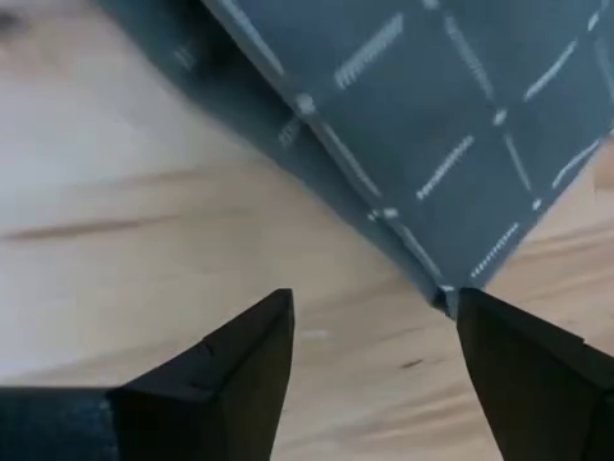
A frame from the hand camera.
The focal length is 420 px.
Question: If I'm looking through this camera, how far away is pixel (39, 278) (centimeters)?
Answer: 11.0

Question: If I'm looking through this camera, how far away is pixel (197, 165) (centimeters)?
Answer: 11.7

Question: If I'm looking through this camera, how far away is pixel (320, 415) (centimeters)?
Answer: 13.8

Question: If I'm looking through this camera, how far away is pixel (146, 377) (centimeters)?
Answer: 6.3

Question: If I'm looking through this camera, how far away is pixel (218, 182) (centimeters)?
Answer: 11.9

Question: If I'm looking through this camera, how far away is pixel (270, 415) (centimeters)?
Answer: 8.3

